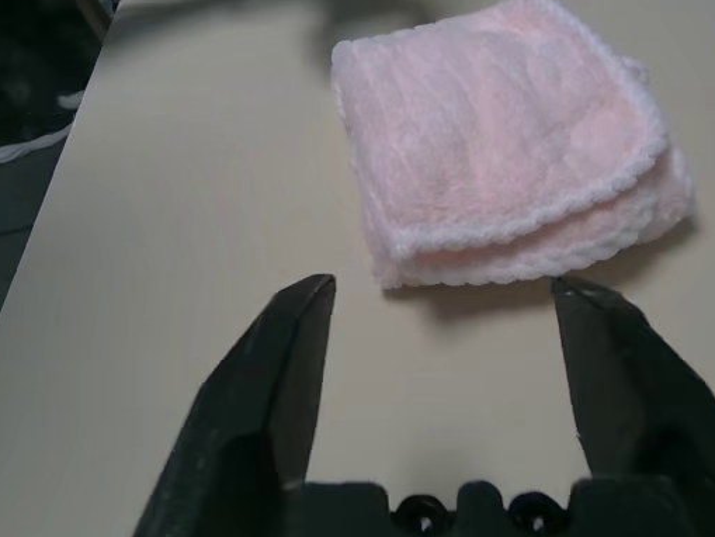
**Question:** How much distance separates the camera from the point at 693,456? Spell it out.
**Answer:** Seventy-three millimetres

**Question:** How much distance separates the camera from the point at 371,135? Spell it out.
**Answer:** Two hundred twenty-five millimetres

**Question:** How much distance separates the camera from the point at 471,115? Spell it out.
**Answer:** Two hundred fifteen millimetres

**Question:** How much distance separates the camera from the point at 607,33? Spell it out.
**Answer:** Three hundred five millimetres

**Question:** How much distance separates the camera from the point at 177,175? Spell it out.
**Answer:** Two hundred sixty millimetres

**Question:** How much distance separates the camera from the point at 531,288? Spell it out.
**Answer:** One hundred ninety-nine millimetres

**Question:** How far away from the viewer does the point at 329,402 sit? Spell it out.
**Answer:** One hundred seventy-nine millimetres

